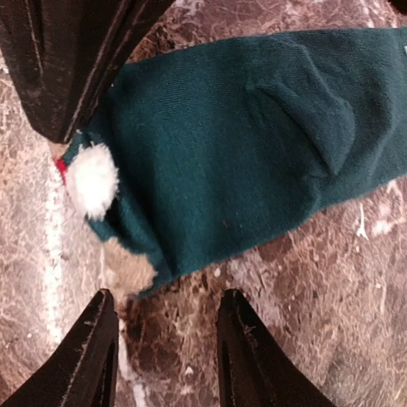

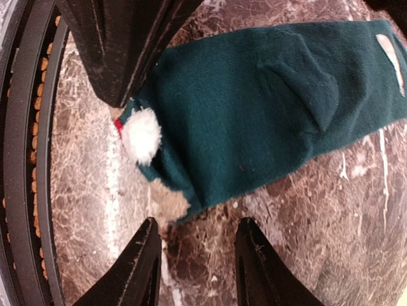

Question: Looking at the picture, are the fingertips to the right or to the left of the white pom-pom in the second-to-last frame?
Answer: right

